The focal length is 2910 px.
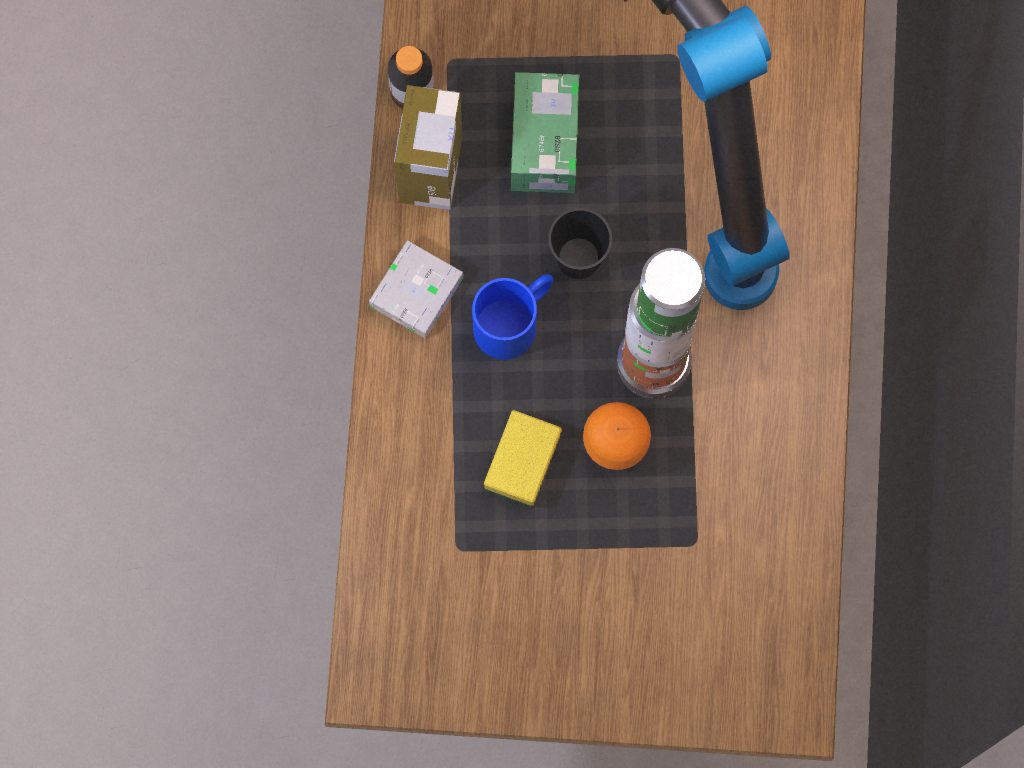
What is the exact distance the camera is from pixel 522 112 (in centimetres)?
336.1

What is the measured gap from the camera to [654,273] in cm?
299.9

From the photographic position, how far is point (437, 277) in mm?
3361

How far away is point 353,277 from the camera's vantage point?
4.044 meters

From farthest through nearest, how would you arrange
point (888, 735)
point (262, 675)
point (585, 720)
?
1. point (262, 675)
2. point (888, 735)
3. point (585, 720)

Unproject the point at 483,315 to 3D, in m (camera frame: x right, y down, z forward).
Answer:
(-0.033, -0.079, 3.374)

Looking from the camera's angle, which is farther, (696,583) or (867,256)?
(867,256)

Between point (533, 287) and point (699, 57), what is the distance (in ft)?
1.491

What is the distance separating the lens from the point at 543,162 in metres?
3.347

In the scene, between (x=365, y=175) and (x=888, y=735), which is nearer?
(x=888, y=735)

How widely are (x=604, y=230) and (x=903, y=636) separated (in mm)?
668

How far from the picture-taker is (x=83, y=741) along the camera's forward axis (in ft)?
12.780

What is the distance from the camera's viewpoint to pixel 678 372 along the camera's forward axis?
10.778 feet

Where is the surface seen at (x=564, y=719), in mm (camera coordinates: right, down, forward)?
(59, 377, 3271)

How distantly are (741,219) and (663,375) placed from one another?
0.204 m

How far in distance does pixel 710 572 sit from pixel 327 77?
1141 millimetres

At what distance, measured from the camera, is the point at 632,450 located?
327.9 cm
